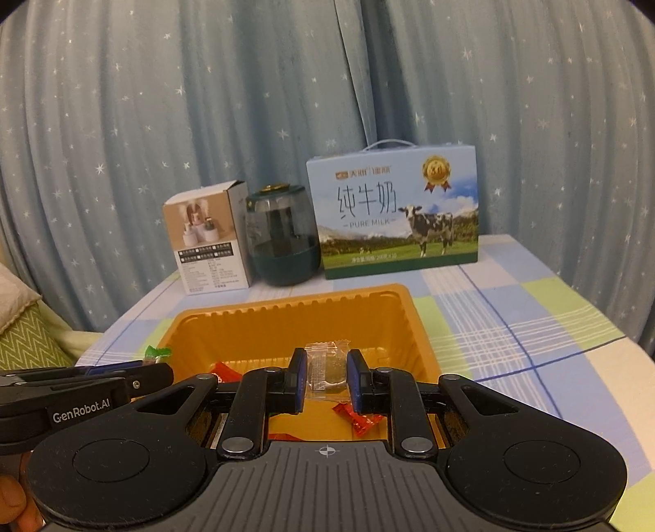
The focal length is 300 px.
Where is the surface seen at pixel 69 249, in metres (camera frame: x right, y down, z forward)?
(-0.930, -0.121, 0.810)

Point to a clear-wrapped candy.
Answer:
[328,364]

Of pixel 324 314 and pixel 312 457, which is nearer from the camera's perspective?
pixel 312 457

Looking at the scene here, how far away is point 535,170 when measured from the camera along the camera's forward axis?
58.9cm

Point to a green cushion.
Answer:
(29, 336)

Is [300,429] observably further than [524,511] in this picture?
Yes

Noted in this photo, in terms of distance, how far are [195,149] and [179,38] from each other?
1.041ft

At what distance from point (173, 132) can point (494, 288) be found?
0.775 meters

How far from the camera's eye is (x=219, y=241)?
0.516 meters

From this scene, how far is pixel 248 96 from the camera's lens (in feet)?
2.003

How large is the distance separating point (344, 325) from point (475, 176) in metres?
0.332

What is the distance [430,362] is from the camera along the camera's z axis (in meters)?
0.224

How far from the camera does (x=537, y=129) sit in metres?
0.537

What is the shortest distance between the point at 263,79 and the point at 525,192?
70.8 centimetres

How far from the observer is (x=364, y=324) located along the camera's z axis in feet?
1.096

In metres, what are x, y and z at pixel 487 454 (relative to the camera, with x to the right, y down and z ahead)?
(0.033, 0.035, 0.050)

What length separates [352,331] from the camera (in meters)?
0.338

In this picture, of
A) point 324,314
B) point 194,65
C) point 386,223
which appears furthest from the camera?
point 194,65

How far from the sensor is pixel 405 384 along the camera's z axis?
0.087m
